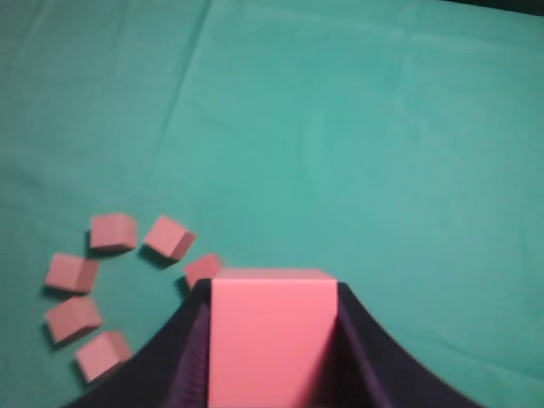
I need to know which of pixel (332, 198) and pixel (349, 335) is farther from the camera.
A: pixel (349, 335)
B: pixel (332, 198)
B
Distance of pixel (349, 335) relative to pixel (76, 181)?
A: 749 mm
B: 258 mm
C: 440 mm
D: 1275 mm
C
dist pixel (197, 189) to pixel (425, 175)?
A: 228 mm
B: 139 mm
A
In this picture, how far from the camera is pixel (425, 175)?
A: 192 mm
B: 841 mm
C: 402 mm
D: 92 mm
C
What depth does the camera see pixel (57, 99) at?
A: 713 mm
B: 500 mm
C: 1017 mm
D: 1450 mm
B
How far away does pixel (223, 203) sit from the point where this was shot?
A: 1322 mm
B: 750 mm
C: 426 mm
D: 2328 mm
C
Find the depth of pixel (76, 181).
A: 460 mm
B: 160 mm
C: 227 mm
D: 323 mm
A
